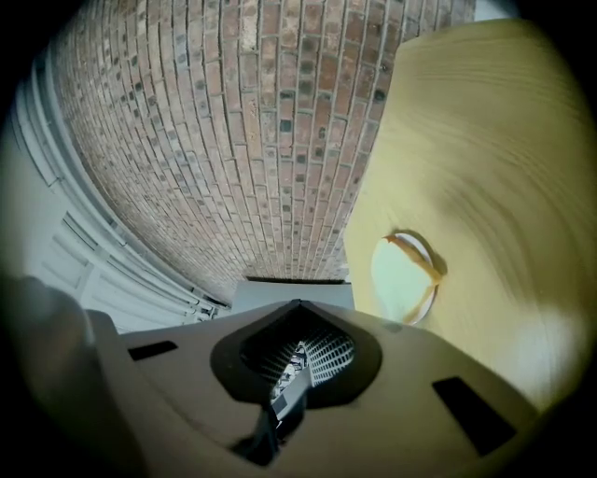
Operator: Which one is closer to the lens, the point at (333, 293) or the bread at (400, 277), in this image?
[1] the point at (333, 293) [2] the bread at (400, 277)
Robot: 2
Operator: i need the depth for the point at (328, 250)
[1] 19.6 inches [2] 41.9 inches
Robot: 2
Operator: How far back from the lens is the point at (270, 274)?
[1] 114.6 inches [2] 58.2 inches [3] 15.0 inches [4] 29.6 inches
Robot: 2
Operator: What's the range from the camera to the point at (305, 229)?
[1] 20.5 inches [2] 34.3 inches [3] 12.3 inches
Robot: 2
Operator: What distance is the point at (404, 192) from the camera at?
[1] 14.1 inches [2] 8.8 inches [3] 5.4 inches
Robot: 2
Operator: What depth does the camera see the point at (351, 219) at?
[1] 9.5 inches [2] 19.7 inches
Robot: 2
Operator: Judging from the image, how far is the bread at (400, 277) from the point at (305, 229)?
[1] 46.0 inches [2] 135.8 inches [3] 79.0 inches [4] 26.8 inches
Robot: 4
